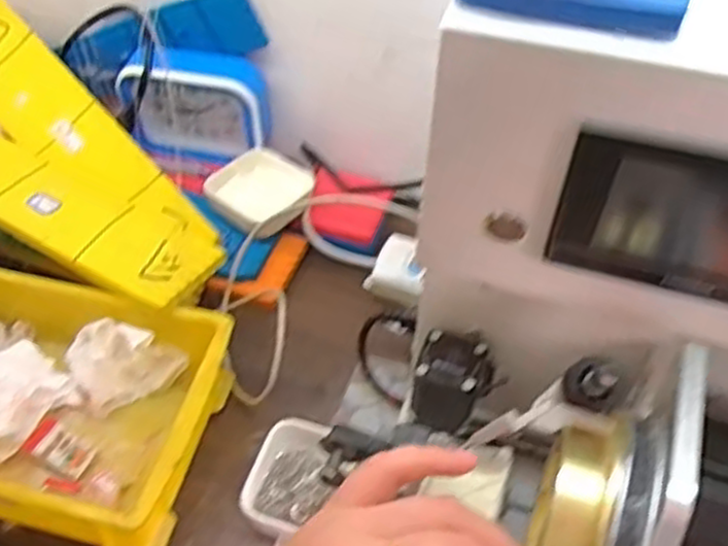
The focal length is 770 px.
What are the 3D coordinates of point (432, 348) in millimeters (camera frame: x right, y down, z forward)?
(45, 50, 508)

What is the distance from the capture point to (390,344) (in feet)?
2.07

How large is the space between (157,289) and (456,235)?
25.9 cm

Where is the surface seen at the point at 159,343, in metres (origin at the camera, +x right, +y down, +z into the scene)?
(-0.160, 0.055, 0.587)

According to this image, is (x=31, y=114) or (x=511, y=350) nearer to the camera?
(x=511, y=350)

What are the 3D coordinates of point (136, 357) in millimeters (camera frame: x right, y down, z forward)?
(-175, 65, 577)

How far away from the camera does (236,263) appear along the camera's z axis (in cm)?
64.4

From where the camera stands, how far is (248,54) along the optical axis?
0.71 meters

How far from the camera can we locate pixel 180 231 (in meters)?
0.64

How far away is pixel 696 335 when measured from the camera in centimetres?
40.8

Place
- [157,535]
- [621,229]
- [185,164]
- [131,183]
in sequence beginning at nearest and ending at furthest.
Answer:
[621,229], [157,535], [131,183], [185,164]

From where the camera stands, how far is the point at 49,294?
0.59 meters

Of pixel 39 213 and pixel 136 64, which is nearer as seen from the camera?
pixel 39 213

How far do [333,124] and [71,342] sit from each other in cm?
34.3

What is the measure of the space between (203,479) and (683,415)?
1.122 feet

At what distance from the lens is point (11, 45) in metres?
0.72

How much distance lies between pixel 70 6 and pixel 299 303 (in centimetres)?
66.9

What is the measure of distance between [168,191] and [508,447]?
1.211 ft

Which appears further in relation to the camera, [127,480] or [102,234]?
[102,234]

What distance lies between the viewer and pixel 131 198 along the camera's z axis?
0.66m

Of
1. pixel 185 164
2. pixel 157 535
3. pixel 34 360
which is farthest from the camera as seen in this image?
pixel 185 164

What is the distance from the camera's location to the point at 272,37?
27.41 inches

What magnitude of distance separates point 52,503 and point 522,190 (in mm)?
339
